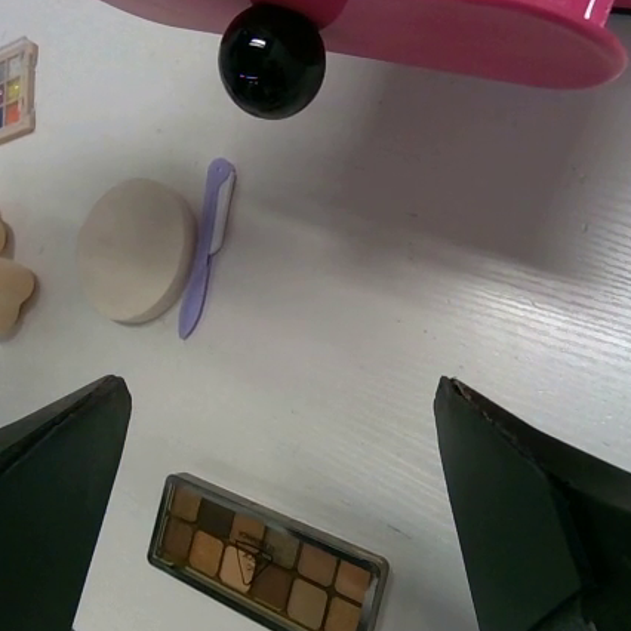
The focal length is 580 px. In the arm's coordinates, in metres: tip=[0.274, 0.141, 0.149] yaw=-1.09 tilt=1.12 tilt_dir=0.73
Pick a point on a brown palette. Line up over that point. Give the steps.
Brown palette: at (310, 585)
Where the gripper would land: (426, 409)
Offset right in the image: about -0.059 m
Offset up in the image: about -0.084 m
Image right, in the arm's axes = (cos(yaw), sin(yaw)) = (cos(-1.09), sin(-1.09)) = (0.462, -0.887)
Image up, in the arm's axes = (-sin(yaw), cos(yaw)) = (0.887, 0.462)
Move = offset right * image right + offset up * image up = -0.059 * (0.462, -0.887) + (-0.084) * (0.887, 0.462) = (-0.102, 0.014) m
Goal = tip + move = (0.274, 0.141) + (-0.102, 0.014) = (0.172, 0.155) m
Distance to move = sqrt((-0.102)^2 + 0.014^2) = 0.103 m
Already lined up (within 0.02 m)? 0.103 >= 0.02, so no
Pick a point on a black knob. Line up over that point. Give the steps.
Black knob: at (270, 48)
Where the gripper would land: (426, 409)
Offset right in the image: about 0.001 m
Offset up in the image: about 0.092 m
Image right, in the arm's axes = (cos(yaw), sin(yaw)) = (cos(-1.09), sin(-1.09)) = (0.462, -0.887)
Image up, in the arm's axes = (-sin(yaw), cos(yaw)) = (0.887, 0.462)
Move = offset right * image right + offset up * image up = 0.001 * (0.462, -0.887) + 0.092 * (0.887, 0.462) = (0.082, 0.042) m
Goal = tip + move = (0.274, 0.141) + (0.082, 0.042) = (0.356, 0.183) m
Distance to move = sqrt(0.082^2 + 0.042^2) = 0.092 m
Already lined up (within 0.02 m)? 0.092 >= 0.02, so no
